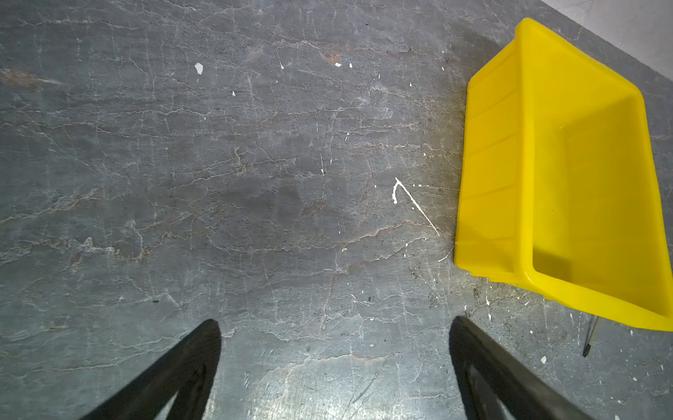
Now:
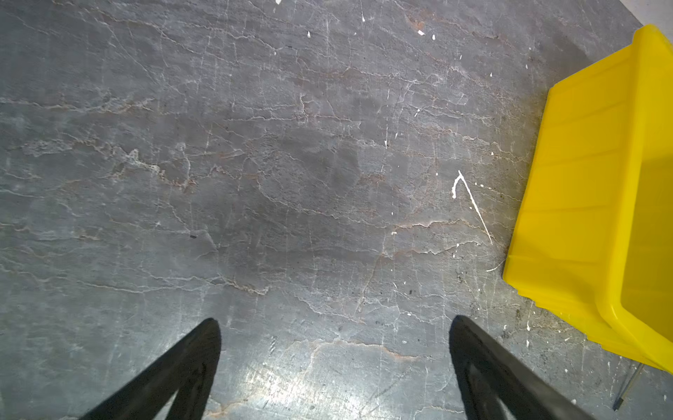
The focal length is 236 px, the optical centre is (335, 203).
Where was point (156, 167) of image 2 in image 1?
[110, 248]
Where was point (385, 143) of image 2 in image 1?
[322, 171]
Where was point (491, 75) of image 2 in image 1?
[411, 84]
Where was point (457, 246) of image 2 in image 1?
[407, 245]
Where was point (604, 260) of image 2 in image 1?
[518, 233]
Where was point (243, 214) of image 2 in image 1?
[199, 269]
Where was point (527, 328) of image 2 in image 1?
[486, 302]
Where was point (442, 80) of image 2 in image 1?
[365, 101]
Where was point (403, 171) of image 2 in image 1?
[343, 191]
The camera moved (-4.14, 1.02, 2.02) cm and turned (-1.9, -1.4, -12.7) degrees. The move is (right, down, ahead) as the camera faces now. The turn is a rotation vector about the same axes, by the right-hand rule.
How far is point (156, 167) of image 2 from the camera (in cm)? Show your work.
Same point in image 1: (110, 248)
Lens distortion: small
Without the rotation = (110, 248) rotated by (1.9, 1.4, 12.7) degrees = (118, 191)
Disparity in x = 118 − 156 = -38 px
Pixels from centre = 118 − 335 = -217 px
Depth = (focal length × move right − pixels from centre × move ahead) / disparity = (236 × (-4.14) − (-217) × 2.02) / (-38) = (-977.04 − (-438.34)) / (-38) = -538.7 / (-38) = 14.2 cm
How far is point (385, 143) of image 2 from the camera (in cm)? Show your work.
Same point in image 1: (322, 171)
Lens distortion: small
Without the rotation = (322, 171) rotated by (1.9, 1.4, 12.7) degrees = (336, 162)
Disparity in x = 336 − 385 = -49 px
Pixels from centre = 336 − 335 = 1 px
Depth = (focal length × move right − pixels from centre × move ahead) / disparity = (236 × (-4.14) − 1 × 2.02) / (-49) = (-977.04 − 2.02) / (-49) = -979.06 / (-49) = 20.0 cm
